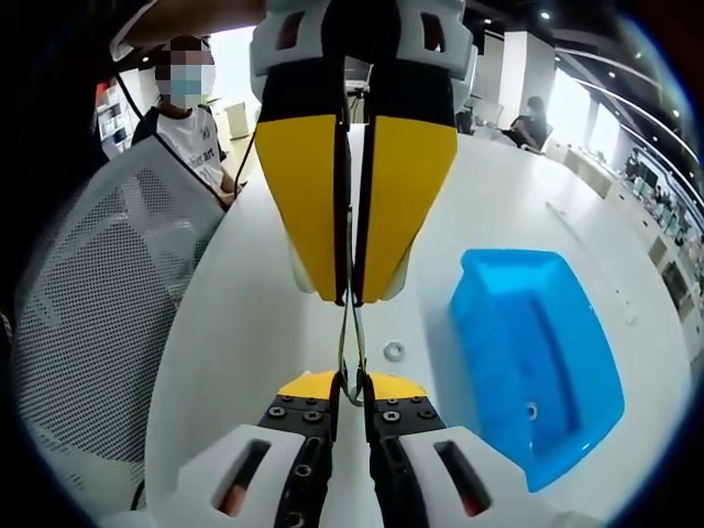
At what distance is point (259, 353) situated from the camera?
0.509 feet

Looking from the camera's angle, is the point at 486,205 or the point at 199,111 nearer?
the point at 486,205

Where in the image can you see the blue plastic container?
[556,331]

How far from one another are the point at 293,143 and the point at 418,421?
0.298 feet

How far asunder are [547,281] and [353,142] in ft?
1.536

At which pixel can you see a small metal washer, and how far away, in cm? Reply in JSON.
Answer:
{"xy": [393, 350], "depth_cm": 16.0}

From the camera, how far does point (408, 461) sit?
0.045 m

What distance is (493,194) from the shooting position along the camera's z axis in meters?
0.333

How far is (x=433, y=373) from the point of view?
14.6 cm

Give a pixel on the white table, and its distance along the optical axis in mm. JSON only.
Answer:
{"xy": [248, 331], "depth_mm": 167}

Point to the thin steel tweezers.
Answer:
[349, 331]

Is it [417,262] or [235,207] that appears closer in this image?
[417,262]

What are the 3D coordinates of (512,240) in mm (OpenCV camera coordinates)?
(203, -38, 249)

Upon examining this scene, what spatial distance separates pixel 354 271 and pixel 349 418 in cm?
11.5

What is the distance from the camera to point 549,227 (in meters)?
0.279

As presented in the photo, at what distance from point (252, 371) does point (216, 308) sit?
2.83 inches

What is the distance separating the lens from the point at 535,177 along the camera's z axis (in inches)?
17.07

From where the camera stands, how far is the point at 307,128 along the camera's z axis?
4.8 centimetres

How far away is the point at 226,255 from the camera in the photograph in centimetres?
22.6

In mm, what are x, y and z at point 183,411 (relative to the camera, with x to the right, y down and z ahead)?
(-128, 106, 113)
